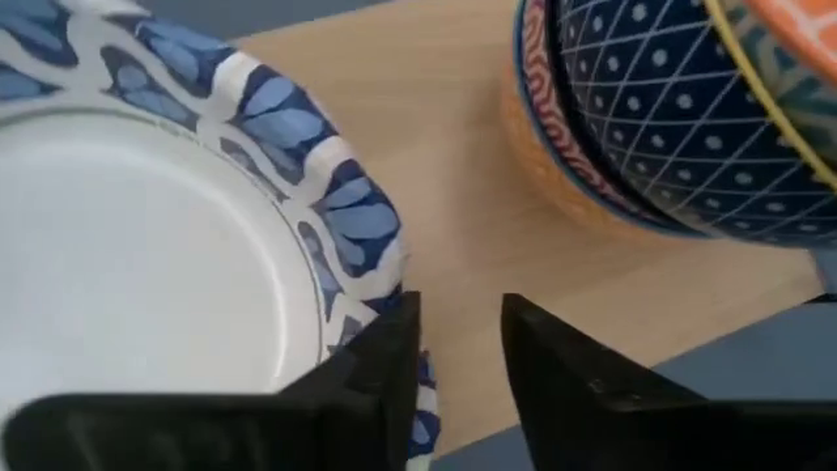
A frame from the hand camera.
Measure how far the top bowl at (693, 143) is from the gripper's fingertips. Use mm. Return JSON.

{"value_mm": 63}

